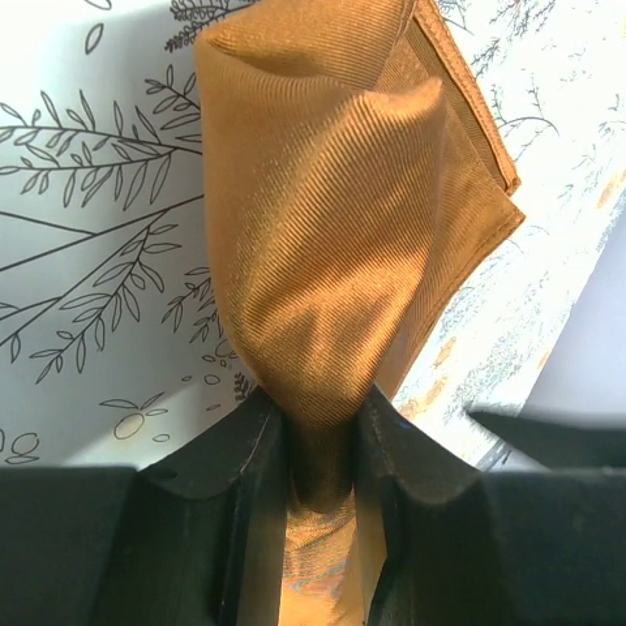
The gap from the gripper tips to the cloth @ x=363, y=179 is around 2.7 in.
